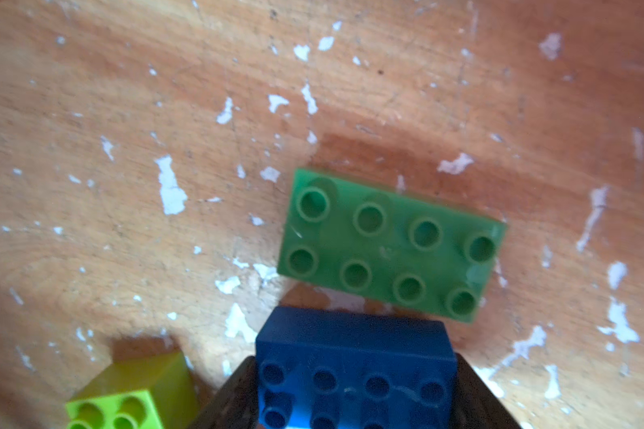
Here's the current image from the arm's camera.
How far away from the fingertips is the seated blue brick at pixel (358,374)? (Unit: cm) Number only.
0.9
